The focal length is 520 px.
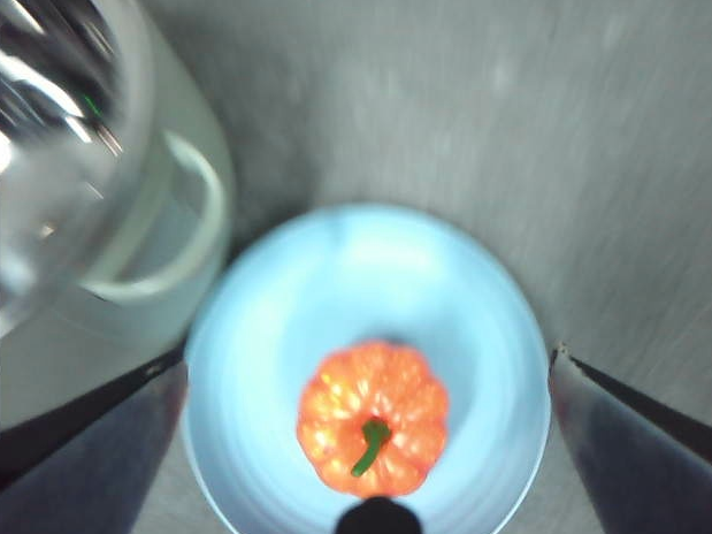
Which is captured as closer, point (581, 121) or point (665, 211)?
point (665, 211)

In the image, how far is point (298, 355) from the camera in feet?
1.016

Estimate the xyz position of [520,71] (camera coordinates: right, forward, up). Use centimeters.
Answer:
(11.4, 35.7, 13.5)

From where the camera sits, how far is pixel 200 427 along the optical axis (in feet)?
0.944

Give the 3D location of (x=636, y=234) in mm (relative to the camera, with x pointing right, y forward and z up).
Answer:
(174, 318, 20)

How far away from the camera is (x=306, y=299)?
0.318m

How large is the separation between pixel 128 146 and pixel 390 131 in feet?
0.624

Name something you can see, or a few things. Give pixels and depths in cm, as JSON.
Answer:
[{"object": "plate", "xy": [361, 276], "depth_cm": 32.0}, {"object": "pumpkin", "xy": [373, 432], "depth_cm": 24.0}]

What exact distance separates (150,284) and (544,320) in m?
0.221

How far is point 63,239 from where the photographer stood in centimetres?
19.5

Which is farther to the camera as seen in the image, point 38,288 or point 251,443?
point 251,443

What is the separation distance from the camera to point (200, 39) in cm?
38.3

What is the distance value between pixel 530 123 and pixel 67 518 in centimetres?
33.6

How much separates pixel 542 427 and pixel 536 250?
108mm

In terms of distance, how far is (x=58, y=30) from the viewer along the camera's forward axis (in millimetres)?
285

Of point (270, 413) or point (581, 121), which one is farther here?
point (581, 121)

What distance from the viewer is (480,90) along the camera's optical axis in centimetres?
35.6

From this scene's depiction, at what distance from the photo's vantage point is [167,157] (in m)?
0.222
